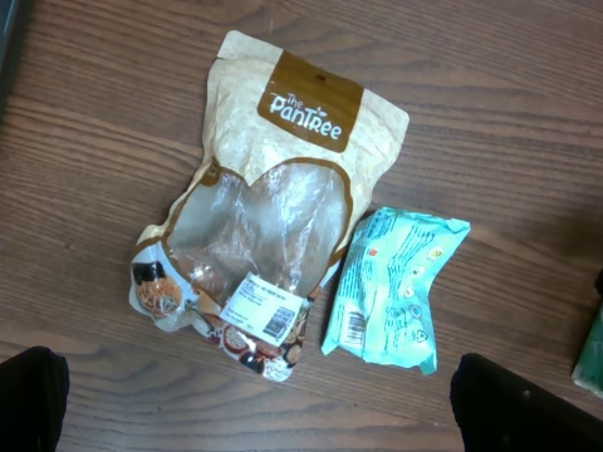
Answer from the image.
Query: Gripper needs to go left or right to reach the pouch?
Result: right
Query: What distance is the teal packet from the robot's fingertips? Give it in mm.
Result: ~220 mm
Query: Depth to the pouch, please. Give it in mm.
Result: ~280 mm
